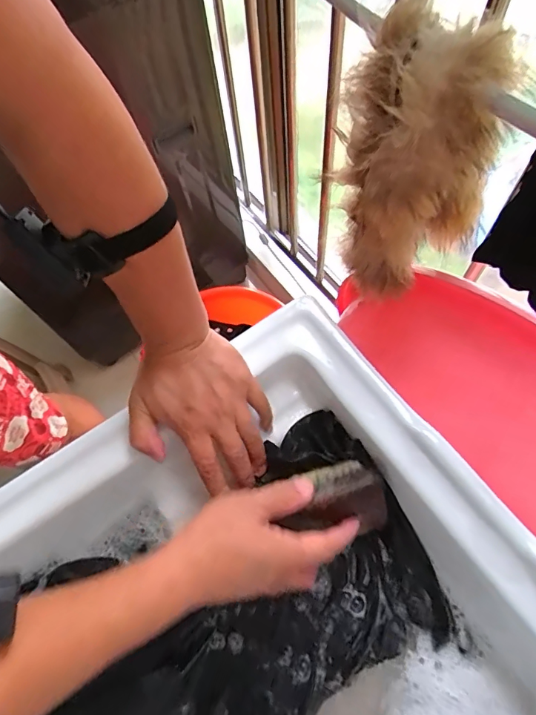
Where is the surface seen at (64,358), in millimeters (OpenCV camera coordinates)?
(-594, -1, 1316)

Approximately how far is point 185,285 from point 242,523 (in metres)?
0.191

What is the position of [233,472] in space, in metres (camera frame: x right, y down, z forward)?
(-0.032, 0.108, 0.430)

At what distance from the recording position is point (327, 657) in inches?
16.52

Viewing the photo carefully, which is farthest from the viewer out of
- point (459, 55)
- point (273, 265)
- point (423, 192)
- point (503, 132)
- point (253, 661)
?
point (273, 265)

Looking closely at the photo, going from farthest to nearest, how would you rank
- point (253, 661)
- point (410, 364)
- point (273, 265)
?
point (273, 265)
point (410, 364)
point (253, 661)

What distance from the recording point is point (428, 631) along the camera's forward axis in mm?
423

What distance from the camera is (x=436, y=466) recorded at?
395 mm

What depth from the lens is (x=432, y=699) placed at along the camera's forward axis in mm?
404

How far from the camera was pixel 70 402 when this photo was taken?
826 millimetres

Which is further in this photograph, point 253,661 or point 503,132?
point 253,661

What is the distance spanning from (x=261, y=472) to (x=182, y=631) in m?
0.159

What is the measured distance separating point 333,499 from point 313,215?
0.960 meters

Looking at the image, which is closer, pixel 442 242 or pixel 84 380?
pixel 442 242

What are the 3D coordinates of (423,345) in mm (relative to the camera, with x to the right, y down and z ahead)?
(182, -15, 504)

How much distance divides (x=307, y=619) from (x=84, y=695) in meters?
0.198

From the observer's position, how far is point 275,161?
1.035 m

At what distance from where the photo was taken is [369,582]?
1.439ft

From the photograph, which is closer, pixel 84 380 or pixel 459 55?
pixel 459 55

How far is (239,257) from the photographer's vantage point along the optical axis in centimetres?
136.4

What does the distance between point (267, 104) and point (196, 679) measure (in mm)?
958

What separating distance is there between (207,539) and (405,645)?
229 millimetres

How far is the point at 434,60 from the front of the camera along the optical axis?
0.293 metres
